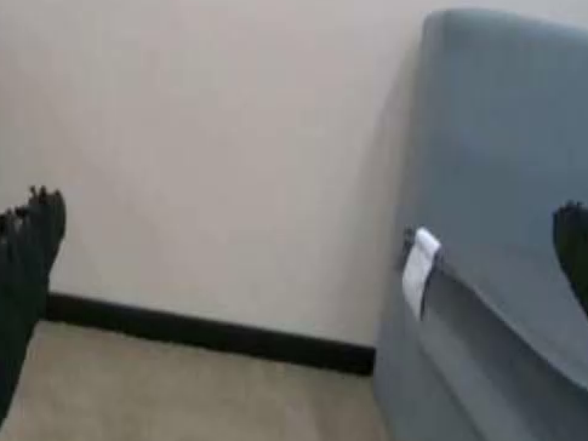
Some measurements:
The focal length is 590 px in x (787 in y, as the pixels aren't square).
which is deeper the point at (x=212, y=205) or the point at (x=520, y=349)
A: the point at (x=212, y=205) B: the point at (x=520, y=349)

A

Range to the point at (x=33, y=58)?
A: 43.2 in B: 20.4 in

A

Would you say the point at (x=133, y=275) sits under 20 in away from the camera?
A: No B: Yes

A

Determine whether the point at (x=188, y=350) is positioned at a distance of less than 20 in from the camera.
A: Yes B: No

B

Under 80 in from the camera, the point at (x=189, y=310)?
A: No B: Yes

B

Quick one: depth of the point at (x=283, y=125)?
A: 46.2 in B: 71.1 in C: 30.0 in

A

